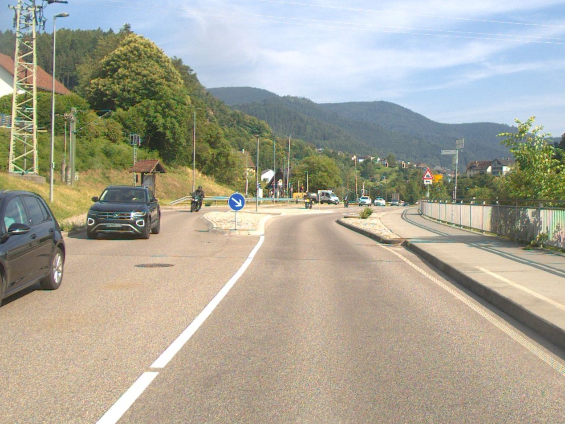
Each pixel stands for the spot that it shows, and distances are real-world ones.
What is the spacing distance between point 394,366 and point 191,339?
228 cm

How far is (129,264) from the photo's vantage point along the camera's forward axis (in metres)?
14.8

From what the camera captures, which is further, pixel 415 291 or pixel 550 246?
pixel 550 246

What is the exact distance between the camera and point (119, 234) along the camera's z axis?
941 inches

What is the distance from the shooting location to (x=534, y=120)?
1889cm

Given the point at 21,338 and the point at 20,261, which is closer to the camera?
the point at 21,338

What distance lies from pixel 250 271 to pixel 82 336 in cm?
638

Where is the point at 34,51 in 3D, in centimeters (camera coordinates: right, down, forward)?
(-1279, -791, 3819)

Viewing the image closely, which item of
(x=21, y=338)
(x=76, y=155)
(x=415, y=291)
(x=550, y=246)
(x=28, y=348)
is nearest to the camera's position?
(x=28, y=348)

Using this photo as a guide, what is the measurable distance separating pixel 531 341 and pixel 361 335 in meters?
1.79

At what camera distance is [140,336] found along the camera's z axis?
25.1 feet

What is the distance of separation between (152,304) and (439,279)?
18.7 ft

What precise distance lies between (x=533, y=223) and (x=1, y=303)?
1430 centimetres

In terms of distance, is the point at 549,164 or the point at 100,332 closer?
the point at 100,332

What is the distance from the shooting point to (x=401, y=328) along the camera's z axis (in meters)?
8.21

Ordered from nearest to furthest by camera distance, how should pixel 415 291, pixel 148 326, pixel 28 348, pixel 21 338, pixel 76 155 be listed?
1. pixel 28 348
2. pixel 21 338
3. pixel 148 326
4. pixel 415 291
5. pixel 76 155

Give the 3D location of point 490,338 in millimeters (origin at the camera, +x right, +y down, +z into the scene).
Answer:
(2249, 1300, 7647)

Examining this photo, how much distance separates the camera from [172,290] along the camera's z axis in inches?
437

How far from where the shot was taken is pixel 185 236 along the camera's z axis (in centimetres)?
2377

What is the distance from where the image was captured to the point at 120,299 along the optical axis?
10126mm

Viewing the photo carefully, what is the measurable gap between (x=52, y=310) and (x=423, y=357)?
499cm

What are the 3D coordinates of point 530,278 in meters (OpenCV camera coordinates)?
(4.00, 1.03, 11.34)

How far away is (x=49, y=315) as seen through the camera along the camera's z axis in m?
8.84
